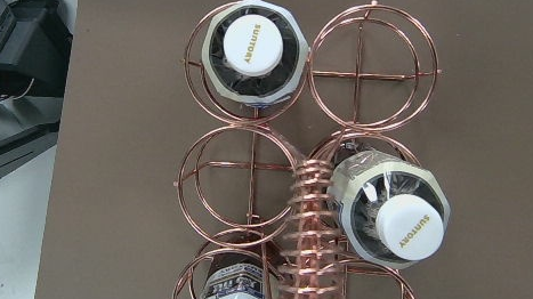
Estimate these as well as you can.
(1) The white cap at <410, 227> — how wide is it in reality?
1: 0.010m
2: 0.019m
3: 0.035m
Solution: 3
(2) The white cap at <410, 227> — depth?
1: 1.296m
2: 0.277m
3: 0.600m
Solution: 2
